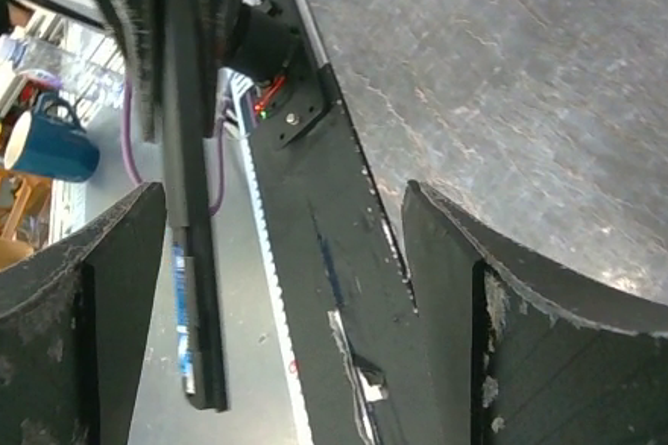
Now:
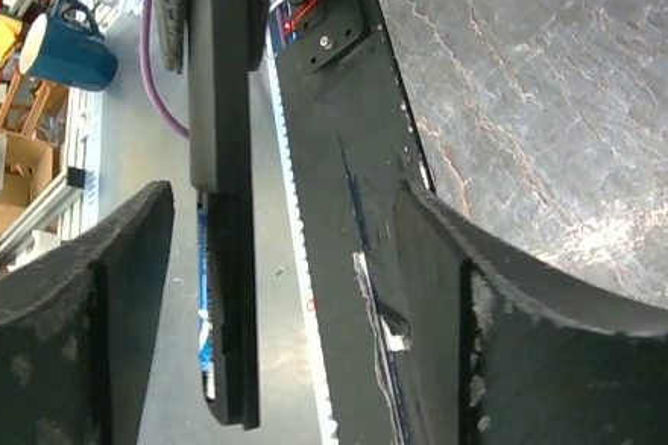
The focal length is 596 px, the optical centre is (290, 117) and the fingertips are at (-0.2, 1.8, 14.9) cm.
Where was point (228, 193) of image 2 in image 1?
[196, 223]
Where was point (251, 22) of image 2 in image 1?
[205, 99]
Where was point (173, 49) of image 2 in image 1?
[149, 124]
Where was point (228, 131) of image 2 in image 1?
[194, 174]
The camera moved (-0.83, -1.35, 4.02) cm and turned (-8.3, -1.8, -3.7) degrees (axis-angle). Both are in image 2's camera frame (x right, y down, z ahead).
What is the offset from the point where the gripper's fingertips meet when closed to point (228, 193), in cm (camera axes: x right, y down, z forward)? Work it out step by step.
In image 1: (196, 223)
Lens distortion: small
Corrected for the turn = (196, 223) rotated by (8.3, 1.8, 3.7) degrees = (213, 130)
Parallax in y = 130 - 193 = -63 px
Pixels from centre = 130 - 117 = 13 px
Depth = (focal length * move down - pixels from centre * move ahead) / parallax = (596 * (-1.35) - 13 * 4.02) / (-63) = (-804.6 - 52.26) / (-63) = -856.86 / (-63) = 13.6 cm
Right of the camera = (x - centre x) * depth / focal length = (228 - 290) * 13.6 / 596 = -1.4 cm
Down from the camera = (y - centre y) * depth / focal length = (193 - 117) * 13.6 / 596 = 1.7 cm
Offset = (right, down, depth) - fingertips = (-1.4, 1.7, 13.6) - (-0.2, 1.8, 14.9) = (-1.2, -0.1, -1.3) cm
Between the fingers? maybe
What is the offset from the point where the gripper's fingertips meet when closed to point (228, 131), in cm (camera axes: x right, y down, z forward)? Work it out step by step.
In image 1: (194, 174)
Lens distortion: small
Corrected for the turn = (194, 174) rotated by (8.3, 1.8, 3.7) degrees = (213, 82)
Parallax in y = 82 - 131 = -49 px
Pixels from centre = 82 - 117 = -35 px
Depth = (focal length * move down - pixels from centre * move ahead) / parallax = (596 * (-1.35) - (-35) * 4.02) / (-49) = (-804.6 - (-140.7)) / (-49) = -663.9 / (-49) = 13.5 cm
Right of the camera = (x - centre x) * depth / focal length = (228 - 290) * 13.5 / 596 = -1.4 cm
Down from the camera = (y - centre y) * depth / focal length = (131 - 117) * 13.5 / 596 = 0.3 cm
Offset = (right, down, depth) - fingertips = (-1.4, 0.3, 13.5) - (-0.2, 1.8, 14.9) = (-1.2, -1.5, -1.4) cm
Between the fingers? no
